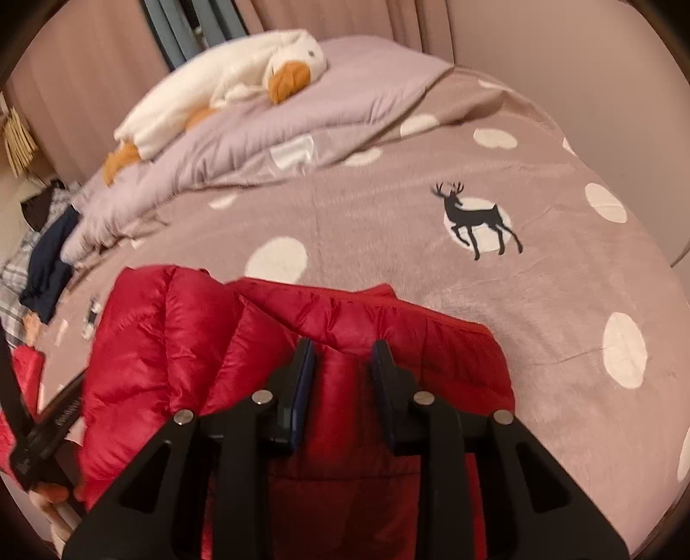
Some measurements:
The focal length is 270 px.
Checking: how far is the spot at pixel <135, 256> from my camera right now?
Roughly 356mm from the viewpoint.

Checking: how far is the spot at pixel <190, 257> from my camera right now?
Roughly 307mm from the viewpoint.

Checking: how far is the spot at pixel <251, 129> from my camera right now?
Roughly 370mm from the viewpoint.

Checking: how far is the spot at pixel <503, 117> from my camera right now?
Roughly 326mm from the viewpoint.

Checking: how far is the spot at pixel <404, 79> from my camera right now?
Roughly 366mm from the viewpoint.

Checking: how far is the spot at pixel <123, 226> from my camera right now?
Roughly 377mm from the viewpoint.

